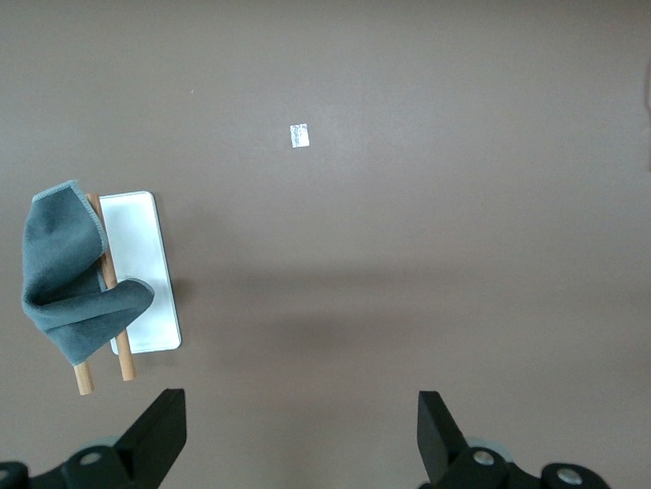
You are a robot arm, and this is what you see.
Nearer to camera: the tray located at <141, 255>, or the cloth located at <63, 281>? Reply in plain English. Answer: Measured from the camera, the closer of the tray located at <141, 255> and the cloth located at <63, 281> is the cloth.
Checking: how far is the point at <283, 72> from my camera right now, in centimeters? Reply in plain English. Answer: The camera's distance to the point at <283, 72> comes out to 53.7 cm.
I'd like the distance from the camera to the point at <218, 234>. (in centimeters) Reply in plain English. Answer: The point at <218, 234> appears at a camera distance of 57.5 cm.
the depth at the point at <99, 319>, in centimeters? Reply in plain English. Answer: Measured from the camera, the point at <99, 319> is 46.6 cm away.
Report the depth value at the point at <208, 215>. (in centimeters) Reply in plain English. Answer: Relative to the camera, the point at <208, 215> sits at a depth of 57.0 cm.
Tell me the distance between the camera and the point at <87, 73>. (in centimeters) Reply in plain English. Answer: From where the picture was taken, the point at <87, 73> is about 54.4 cm away.
